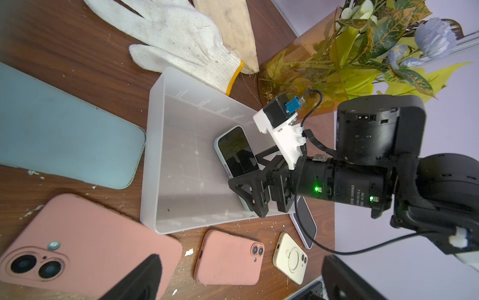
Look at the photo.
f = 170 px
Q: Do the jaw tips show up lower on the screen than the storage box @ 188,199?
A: Yes.
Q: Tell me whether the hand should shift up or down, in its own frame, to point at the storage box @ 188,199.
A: To aim directly at the storage box @ 188,199, the end effector must shift, in its own frame, down.
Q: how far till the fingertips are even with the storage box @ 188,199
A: Along the tool axis, the storage box @ 188,199 sits beyond the tool tip by 141 mm.
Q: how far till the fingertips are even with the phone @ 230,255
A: Along the tool axis, the phone @ 230,255 sits beyond the tool tip by 130 mm.
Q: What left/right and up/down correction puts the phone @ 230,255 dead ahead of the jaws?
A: To point right at the phone @ 230,255, I need to shift 16 mm left and 187 mm down.
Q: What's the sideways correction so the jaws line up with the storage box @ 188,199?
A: The horizontal offset in the image from the tool tip to the storage box @ 188,199 is 78 mm left.
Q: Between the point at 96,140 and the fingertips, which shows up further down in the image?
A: The fingertips are further down in the image.
